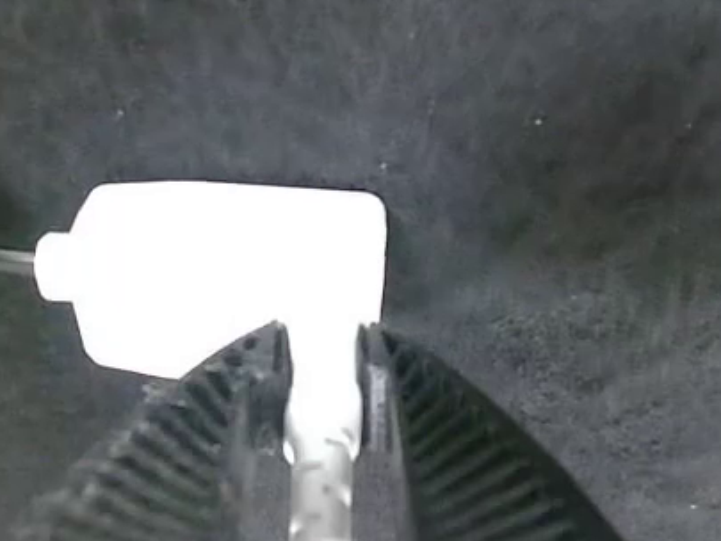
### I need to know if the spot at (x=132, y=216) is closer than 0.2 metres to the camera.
Yep

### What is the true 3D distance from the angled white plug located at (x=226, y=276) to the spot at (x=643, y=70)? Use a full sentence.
The vector from the angled white plug located at (x=226, y=276) to the spot at (x=643, y=70) has a length of 0.070 metres.

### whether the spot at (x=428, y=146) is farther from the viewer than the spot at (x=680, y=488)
Nope

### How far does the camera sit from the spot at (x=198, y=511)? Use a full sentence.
The estimated depth of the spot at (x=198, y=511) from the camera is 0.092 metres.

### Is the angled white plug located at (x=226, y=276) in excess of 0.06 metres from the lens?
Yep

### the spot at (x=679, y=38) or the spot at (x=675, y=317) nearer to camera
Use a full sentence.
Of the spot at (x=679, y=38) and the spot at (x=675, y=317), the camera is closer to the spot at (x=679, y=38).

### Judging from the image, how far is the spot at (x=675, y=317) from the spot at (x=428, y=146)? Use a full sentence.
The distance from the spot at (x=675, y=317) to the spot at (x=428, y=146) is 0.056 metres.

